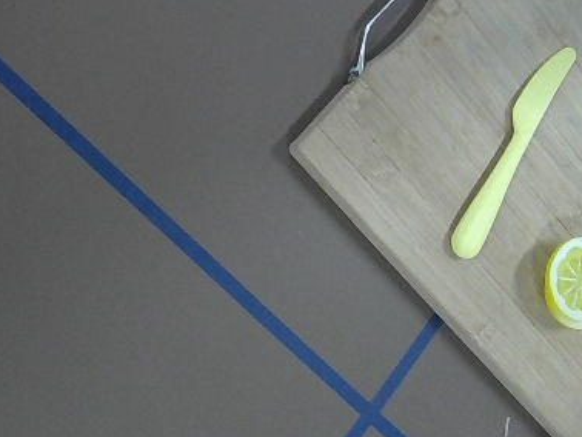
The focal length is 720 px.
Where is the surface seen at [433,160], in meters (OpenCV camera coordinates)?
(0.095, -0.039, 0.488)

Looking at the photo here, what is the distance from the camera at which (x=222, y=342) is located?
1.448ft

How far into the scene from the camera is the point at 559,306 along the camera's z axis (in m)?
0.503

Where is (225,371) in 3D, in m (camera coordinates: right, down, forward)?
(-0.041, 0.095, 0.442)

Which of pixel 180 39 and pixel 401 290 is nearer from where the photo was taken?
pixel 180 39

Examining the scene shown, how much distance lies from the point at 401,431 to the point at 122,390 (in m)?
0.193

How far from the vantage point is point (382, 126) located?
0.473 meters

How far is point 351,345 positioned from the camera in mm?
476

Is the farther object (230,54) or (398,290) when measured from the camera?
(398,290)

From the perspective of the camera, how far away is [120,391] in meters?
0.417

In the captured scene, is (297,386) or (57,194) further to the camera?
(297,386)

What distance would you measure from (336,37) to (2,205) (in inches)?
9.26

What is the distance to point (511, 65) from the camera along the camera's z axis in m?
0.514

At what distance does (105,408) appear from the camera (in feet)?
1.357

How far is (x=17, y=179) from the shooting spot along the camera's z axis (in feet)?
1.296

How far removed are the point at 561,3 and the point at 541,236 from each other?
0.550ft

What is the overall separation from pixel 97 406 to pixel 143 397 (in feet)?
0.090

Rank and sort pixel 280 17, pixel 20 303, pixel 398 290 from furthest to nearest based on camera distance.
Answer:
pixel 398 290 > pixel 280 17 > pixel 20 303

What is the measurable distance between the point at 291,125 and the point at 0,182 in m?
0.181

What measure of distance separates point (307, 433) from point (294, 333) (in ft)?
0.215

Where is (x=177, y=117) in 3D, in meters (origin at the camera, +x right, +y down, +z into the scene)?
(-0.069, -0.061, 0.430)

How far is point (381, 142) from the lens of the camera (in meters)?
0.472

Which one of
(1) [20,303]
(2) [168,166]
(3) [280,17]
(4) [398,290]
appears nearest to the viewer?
(1) [20,303]
